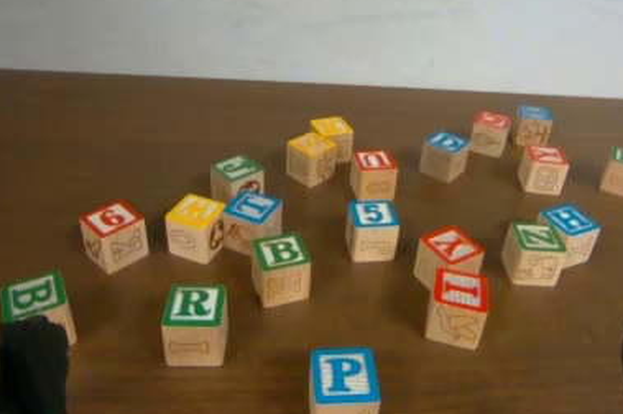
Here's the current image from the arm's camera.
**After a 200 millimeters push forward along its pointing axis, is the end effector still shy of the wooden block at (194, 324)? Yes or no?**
No.

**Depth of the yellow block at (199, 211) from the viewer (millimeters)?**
Its depth is about 356 millimeters.

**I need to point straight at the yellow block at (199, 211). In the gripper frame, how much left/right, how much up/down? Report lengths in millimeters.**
Move 86 millimeters left and 119 millimeters down.

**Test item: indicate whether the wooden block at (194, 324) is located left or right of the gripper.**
Confirmed: left.

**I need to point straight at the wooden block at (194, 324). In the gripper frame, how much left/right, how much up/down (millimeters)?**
It's 68 millimeters left and 127 millimeters down.

